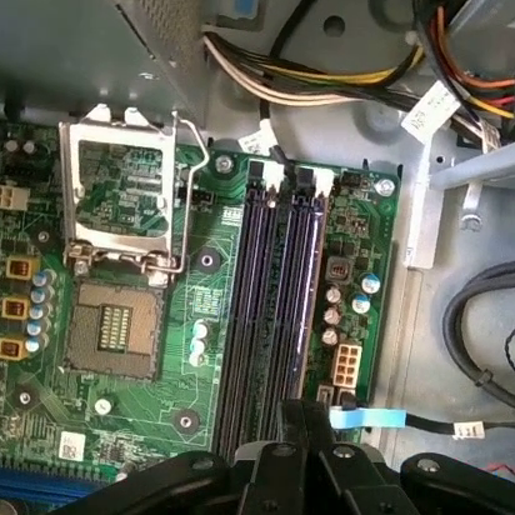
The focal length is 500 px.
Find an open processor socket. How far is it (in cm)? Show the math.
Location: (118, 320)
Endpoints: (71, 325), (160, 335)
Span in the image = √((160 − 71)² + (335 − 325)²) = 90 px
Actual span ≈ 4.1 cm
Depth = focal length × actual span ÷ span in the image = 500 × 4.1 ÷ 90 = 22.8 cm
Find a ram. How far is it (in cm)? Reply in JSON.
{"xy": [298, 285], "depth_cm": 21.6}
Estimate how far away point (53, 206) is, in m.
0.221
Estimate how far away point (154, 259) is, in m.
0.219
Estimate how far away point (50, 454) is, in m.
0.228
